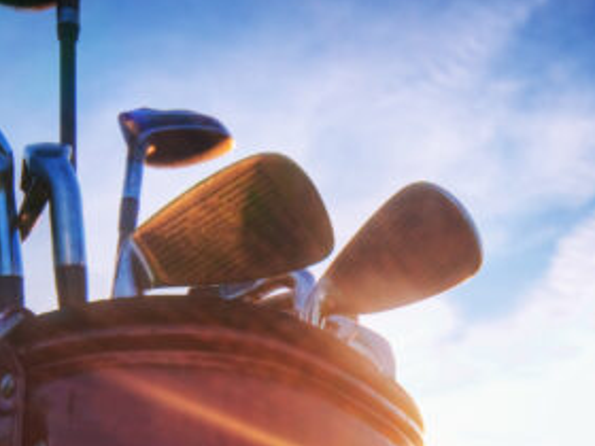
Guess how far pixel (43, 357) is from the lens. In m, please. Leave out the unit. 0.372
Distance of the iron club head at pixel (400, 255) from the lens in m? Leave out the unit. 0.486
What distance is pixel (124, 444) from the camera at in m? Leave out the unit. 0.359
